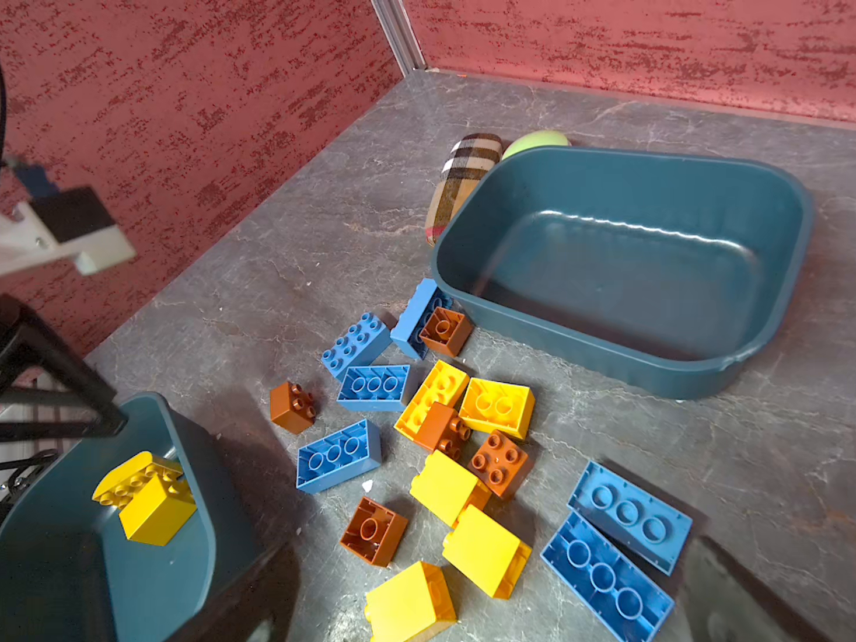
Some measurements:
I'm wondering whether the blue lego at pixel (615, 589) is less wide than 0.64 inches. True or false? false
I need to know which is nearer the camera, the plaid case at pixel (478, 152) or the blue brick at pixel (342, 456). blue brick
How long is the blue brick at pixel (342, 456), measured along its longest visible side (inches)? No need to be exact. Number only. 3
